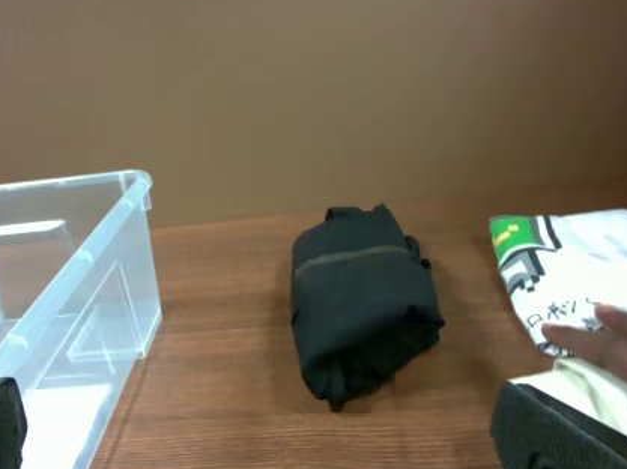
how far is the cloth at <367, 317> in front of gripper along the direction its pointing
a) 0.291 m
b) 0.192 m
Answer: b)
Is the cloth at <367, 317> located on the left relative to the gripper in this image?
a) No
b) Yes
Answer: a)
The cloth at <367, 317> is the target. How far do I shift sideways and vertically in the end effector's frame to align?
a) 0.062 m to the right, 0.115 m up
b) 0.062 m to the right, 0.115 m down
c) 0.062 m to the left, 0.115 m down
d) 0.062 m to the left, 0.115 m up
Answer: b)
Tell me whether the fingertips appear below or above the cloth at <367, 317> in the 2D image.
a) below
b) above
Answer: a)
